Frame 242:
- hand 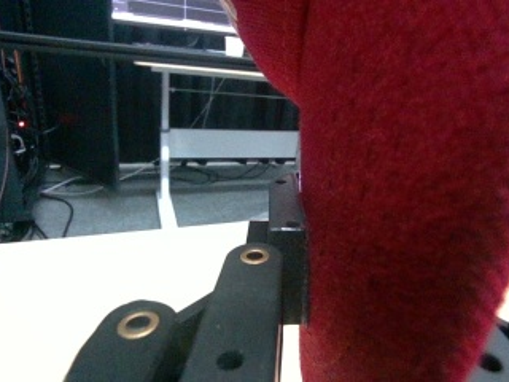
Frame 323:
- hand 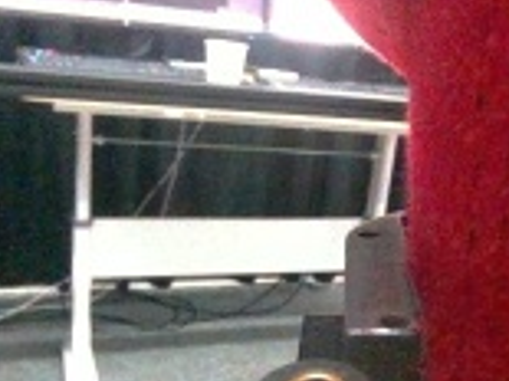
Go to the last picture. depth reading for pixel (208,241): 1.718 m
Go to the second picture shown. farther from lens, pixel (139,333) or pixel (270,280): pixel (270,280)
